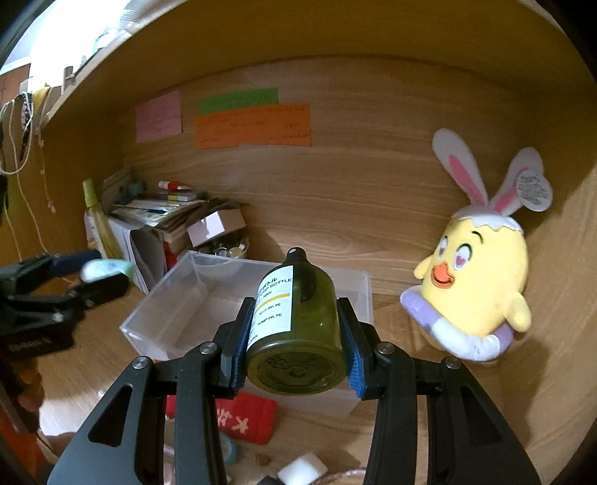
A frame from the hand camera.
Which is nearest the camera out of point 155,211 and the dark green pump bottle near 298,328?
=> the dark green pump bottle near 298,328
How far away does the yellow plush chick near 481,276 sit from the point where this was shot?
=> approximately 17.3 centimetres
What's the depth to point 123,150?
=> approximately 40.9 centimetres
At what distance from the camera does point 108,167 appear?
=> approximately 39.1 centimetres
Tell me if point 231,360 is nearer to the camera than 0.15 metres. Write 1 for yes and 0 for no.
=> 1
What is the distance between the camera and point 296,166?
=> approximately 32.8 centimetres
